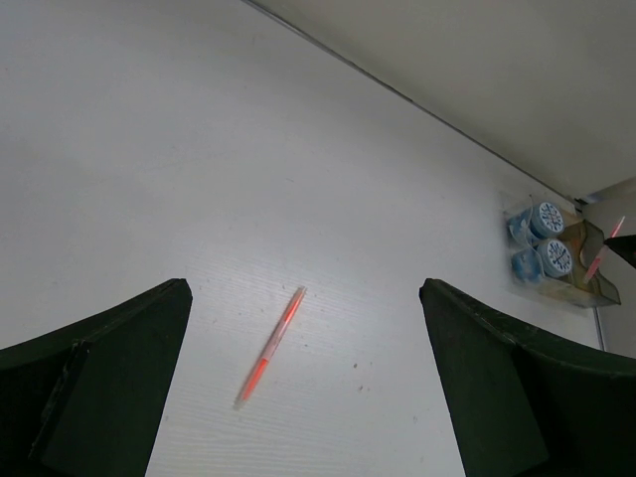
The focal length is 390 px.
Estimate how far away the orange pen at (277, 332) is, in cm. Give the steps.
Actual size ~ 15.1 cm
Edges: (238, 406), (303, 287)
Apparent size = sqrt((303 - 238)**2 + (406 - 287)**2) = 136 px
Distance from the camera = focal length * actual size / apparent size = 390 * 15.1 / 136 = 43.3 cm
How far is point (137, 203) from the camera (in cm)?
41.2
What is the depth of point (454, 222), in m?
0.664
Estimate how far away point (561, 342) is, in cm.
8.7
